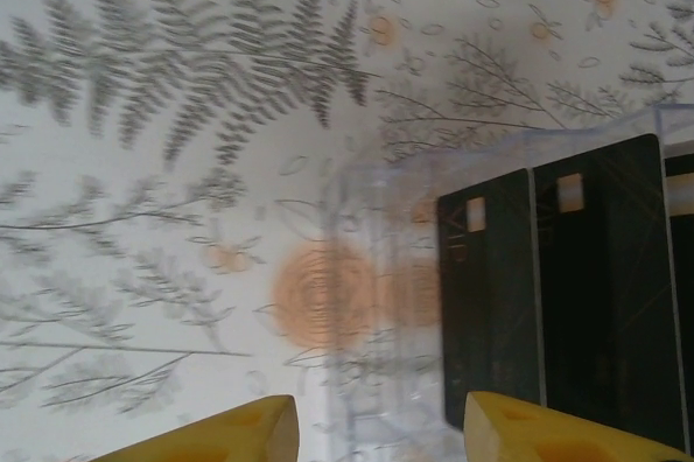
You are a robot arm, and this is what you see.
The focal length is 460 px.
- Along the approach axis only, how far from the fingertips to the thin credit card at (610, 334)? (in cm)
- 3.4 cm
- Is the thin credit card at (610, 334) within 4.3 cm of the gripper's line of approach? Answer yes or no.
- no
